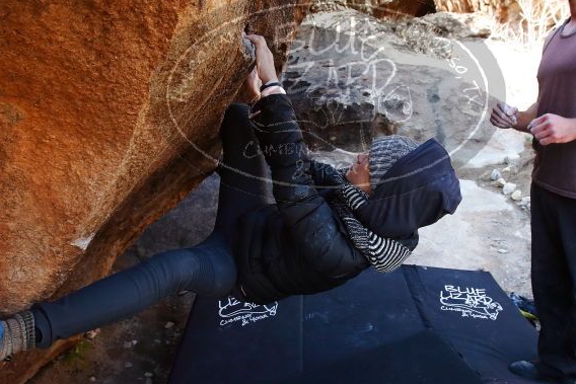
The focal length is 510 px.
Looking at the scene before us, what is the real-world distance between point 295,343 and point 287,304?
0.32m

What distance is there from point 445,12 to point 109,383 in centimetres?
537

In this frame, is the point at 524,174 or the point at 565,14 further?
the point at 565,14

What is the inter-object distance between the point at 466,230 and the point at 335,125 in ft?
4.19

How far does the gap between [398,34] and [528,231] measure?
7.27ft

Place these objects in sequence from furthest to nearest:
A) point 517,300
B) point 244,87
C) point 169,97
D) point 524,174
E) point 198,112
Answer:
point 524,174 > point 517,300 > point 244,87 > point 198,112 > point 169,97

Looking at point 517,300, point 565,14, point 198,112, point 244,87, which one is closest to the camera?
point 198,112

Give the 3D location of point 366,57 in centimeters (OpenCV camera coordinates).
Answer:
(30, -52, 194)

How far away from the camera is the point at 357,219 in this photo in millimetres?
1604

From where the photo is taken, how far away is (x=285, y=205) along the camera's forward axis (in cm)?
157

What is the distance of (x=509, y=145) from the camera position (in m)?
4.75

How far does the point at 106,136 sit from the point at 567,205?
1.54 m

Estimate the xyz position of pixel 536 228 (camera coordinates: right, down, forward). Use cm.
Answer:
(98, 14, 193)

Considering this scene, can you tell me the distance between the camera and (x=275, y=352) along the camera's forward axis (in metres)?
2.29

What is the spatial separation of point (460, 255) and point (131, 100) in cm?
264

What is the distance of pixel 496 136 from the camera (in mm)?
4753

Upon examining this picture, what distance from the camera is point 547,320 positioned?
2009 millimetres

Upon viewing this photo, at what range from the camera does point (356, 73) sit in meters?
2.08

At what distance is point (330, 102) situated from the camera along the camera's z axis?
3.74 m

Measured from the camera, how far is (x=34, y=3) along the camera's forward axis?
1.26 metres

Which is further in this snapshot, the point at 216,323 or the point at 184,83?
the point at 216,323

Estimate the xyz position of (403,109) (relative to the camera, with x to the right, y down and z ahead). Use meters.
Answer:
(0.45, -0.32, 1.97)

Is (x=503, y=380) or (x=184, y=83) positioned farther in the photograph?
(x=503, y=380)
